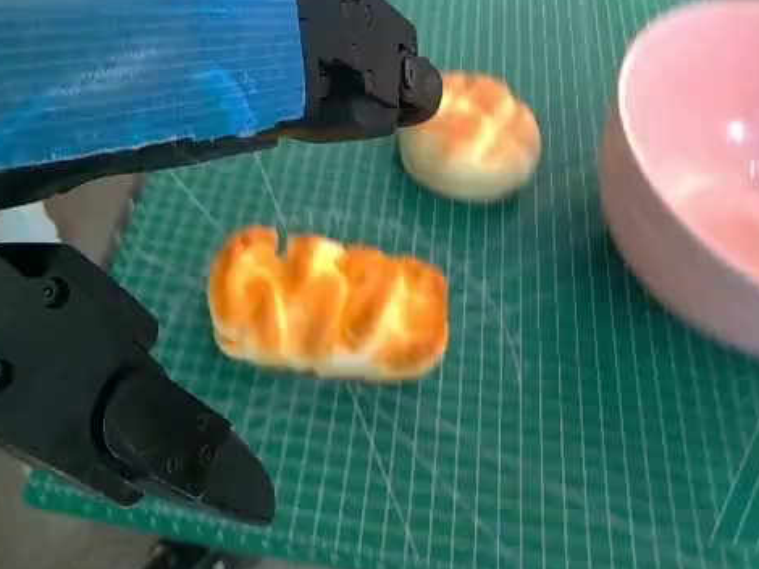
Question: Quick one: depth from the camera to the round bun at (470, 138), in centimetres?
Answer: 32.7 centimetres.

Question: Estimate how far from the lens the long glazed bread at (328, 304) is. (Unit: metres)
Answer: 0.271 metres.

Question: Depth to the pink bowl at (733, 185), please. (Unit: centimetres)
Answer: 34.2 centimetres.

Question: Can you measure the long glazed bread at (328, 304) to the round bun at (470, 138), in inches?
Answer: 4.8 inches.

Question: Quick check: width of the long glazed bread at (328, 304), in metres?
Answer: 0.061 metres.

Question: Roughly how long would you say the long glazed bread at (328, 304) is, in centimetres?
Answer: 10.6 centimetres.

